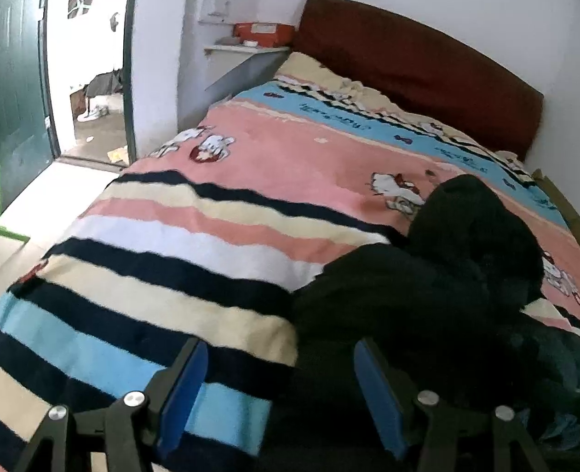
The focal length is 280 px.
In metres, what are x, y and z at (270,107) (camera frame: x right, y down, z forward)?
(-0.062, -0.437, 0.888)

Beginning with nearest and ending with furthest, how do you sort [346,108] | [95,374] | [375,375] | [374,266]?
[375,375] < [95,374] < [374,266] < [346,108]

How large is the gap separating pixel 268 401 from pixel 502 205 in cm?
54.3

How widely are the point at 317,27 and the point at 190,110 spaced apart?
78.6cm

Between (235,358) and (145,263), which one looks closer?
(235,358)

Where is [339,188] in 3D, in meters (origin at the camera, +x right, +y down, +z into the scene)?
(0.089, -0.087, 0.507)

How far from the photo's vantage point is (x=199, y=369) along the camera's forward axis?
0.319 feet

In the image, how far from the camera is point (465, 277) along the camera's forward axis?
1.076 feet

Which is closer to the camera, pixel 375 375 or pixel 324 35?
pixel 375 375

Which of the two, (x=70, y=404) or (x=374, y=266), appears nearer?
(x=70, y=404)

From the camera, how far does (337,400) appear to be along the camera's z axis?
0.598 ft

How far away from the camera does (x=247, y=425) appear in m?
0.187

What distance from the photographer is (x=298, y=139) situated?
2.224 ft

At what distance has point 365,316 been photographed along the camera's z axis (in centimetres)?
23.0

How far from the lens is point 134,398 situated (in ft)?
0.212

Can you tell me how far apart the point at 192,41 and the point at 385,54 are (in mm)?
928

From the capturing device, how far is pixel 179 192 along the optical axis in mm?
397

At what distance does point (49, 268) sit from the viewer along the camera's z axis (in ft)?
0.887

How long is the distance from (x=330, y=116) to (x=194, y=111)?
633 mm

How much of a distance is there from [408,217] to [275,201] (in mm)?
258

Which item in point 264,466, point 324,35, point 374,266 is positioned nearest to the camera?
point 264,466

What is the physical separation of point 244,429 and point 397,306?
167 mm

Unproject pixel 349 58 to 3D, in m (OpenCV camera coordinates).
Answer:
(0.308, -0.926, 1.237)
